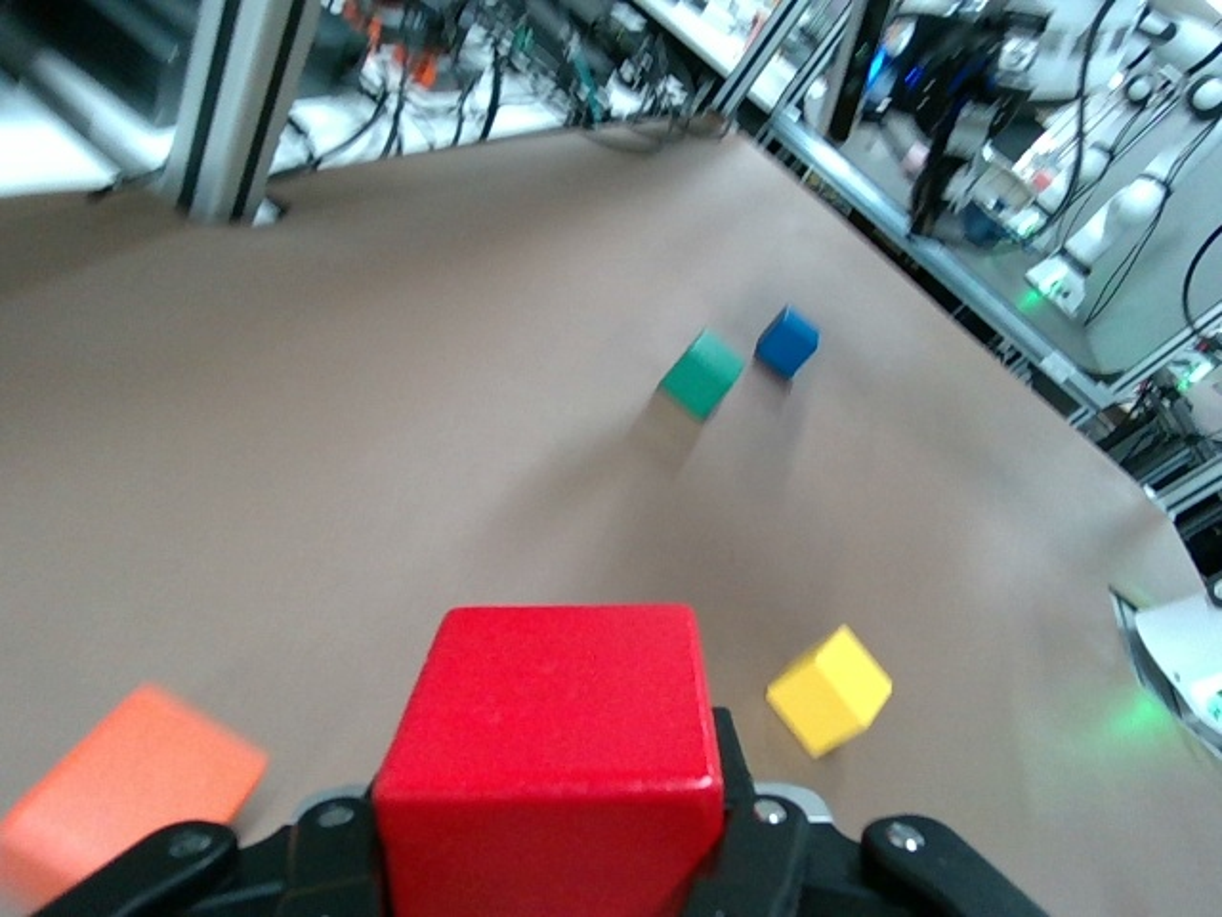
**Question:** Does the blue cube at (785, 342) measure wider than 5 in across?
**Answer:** No.

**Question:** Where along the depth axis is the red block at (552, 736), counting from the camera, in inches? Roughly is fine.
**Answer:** 4 in.

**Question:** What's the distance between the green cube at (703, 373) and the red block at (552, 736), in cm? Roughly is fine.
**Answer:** 56 cm.

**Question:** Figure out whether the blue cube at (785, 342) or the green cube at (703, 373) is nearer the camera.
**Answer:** The green cube.

